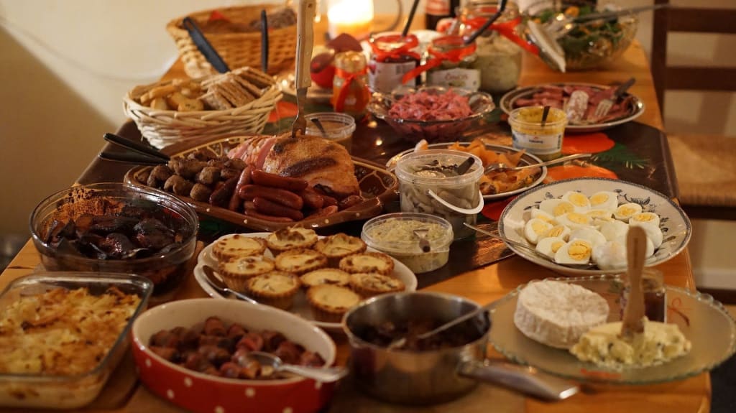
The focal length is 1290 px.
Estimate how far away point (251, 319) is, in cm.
160.8
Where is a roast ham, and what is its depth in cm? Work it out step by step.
Position in the image: (302, 161)
Opposite edges: (235, 147), (357, 179)
Apparent size = √((357 - 235)² + (179 - 147)²) = 126 px
True size ≈ 19.7 cm
Depth = focal length · true size / apparent size = 1290 · 19.7 / 126 = 201.7 cm
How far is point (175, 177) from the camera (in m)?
1.980
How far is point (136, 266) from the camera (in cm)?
171.0
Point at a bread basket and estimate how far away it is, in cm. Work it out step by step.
Position in the image: (203, 119)
Opposite edges: (133, 121), (280, 98)
Apparent size = √((280 - 133)² + (121 - 98)²) = 149 px
True size ≈ 25.7 cm
Depth = focal length · true size / apparent size = 1290 · 25.7 / 149 = 222.5 cm
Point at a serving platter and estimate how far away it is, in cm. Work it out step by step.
Position in the image: (364, 173)
Opposite edges: (126, 173), (393, 197)
Apparent size = √((393 - 126)² + (197 - 173)²) = 268 px
True size ≈ 42.2 cm
Depth = focal length · true size / apparent size = 1290 · 42.2 / 268 = 203.1 cm
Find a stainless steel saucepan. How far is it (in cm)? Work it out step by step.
Position in the image: (437, 362)
Opposite edges: (342, 327), (576, 386)
Apparent size = √((576 - 342)² + (386 - 327)²) = 241 px
True size ≈ 28.2 cm
Depth = focal length · true size / apparent size = 1290 · 28.2 / 241 = 150.9 cm
